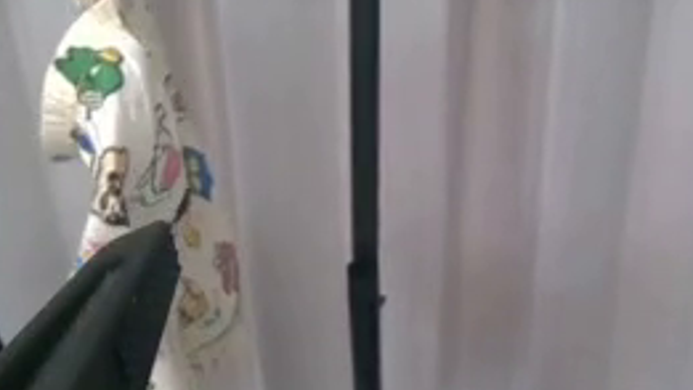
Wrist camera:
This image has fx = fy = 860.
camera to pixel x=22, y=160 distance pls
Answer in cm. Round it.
118
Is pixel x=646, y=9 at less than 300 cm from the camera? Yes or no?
yes
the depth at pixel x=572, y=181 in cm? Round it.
117
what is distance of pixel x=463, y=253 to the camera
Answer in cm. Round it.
123
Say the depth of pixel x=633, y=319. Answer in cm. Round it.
128
